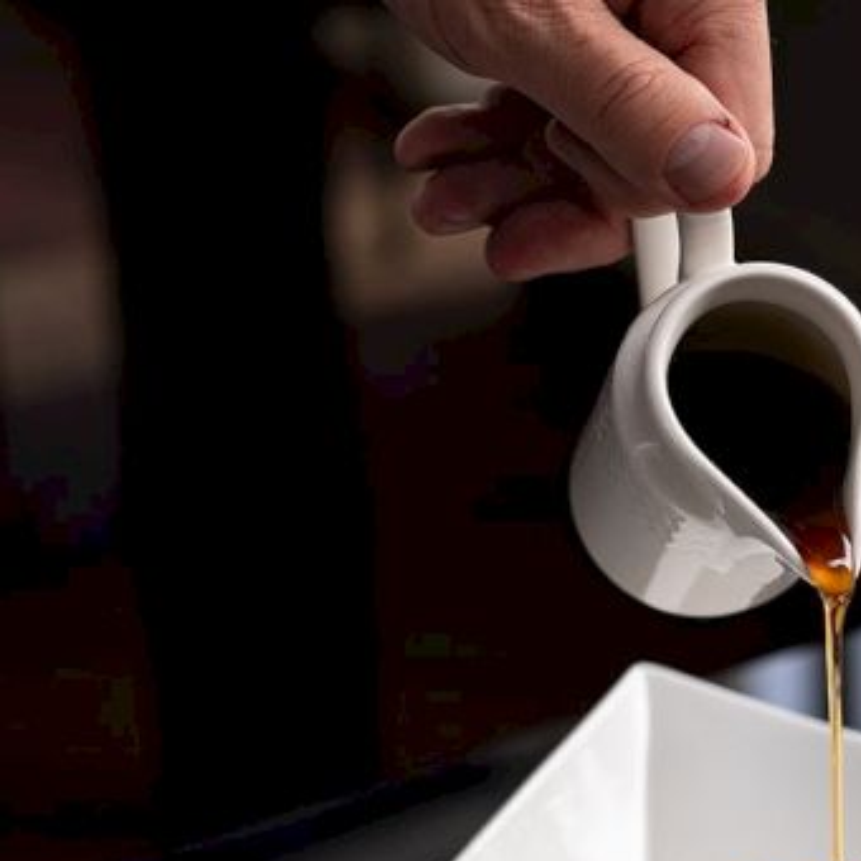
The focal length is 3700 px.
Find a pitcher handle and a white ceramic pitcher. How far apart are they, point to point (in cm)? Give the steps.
Pitcher handle: at (679, 249), depth ≈ 87.6 cm
White ceramic pitcher: at (667, 469), depth ≈ 83.3 cm
Offset across the image ≈ 5.4 cm
Depth offset = 87.6 - 83.3 = 4.3 cm
Total distance = √(offset across the image² + depth offset²) = √(5.4² + 4.3²) = 6.9 cm
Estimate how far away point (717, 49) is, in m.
0.899
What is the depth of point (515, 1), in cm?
85.2
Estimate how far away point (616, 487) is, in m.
0.863
